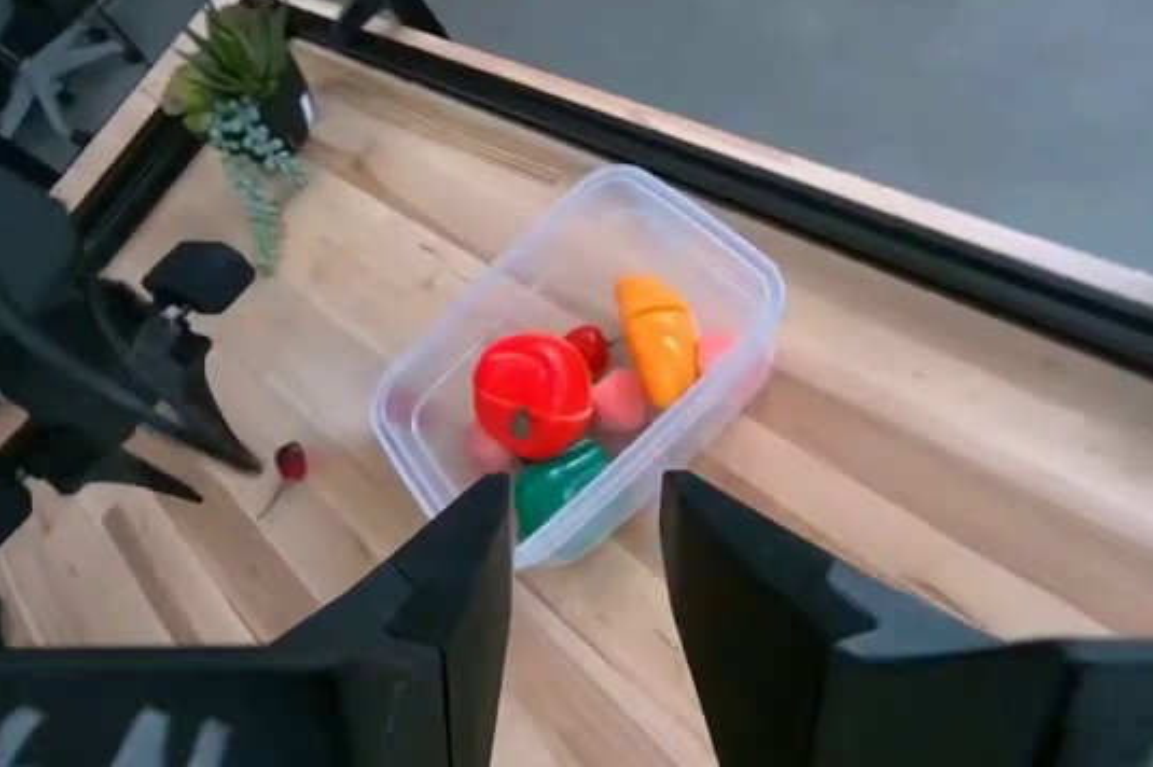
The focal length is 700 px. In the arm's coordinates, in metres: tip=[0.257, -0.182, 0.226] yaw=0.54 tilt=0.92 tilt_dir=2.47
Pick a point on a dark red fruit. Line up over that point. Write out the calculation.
Dark red fruit: pixel (292, 466)
Going straight down, the gripper lands at: (785, 655)
Error right in the picture ~ -0.276 m
Error up in the picture ~ 0.120 m
Picture right, in the arm's axes = (cos(yaw), sin(yaw)) = (cos(0.54), sin(0.54)) = (0.858, 0.514)
Picture up, in the arm's axes = (-sin(yaw), cos(yaw)) = (-0.514, 0.858)
Move = error right * picture right + error up * picture up = -0.276 * (0.858, 0.514) + 0.120 * (-0.514, 0.858) = (-0.298, -0.039) m
Goal = tip + move = (0.257, -0.182) + (-0.298, -0.039) = (-0.041, -0.221) m
Distance to move = sqrt((-0.298)**2 + (-0.039)**2) = 0.301 m
Already lined up (within 0.02 m)? 0.301 >= 0.02, so no
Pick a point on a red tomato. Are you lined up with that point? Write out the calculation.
Red tomato: pixel (531, 378)
Going straight down, the gripper lands at: (785, 655)
Error right in the picture ~ -0.086 m
Error up in the picture ~ 0.116 m
Picture right, in the arm's axes = (cos(yaw), sin(yaw)) = (cos(0.54), sin(0.54)) = (0.858, 0.514)
Picture up, in the arm's axes = (-sin(yaw), cos(yaw)) = (-0.514, 0.858)
Move = error right * picture right + error up * picture up = -0.086 * (0.858, 0.514) + 0.116 * (-0.514, 0.858) = (-0.133, 0.055) m
Goal = tip + move = (0.257, -0.182) + (-0.133, 0.055) = (0.124, -0.127) m
Distance to move = sqrt((-0.133)**2 + 0.055**2) = 0.144 m
Lined up (within 0.02 m)? 0.144 >= 0.02, so no
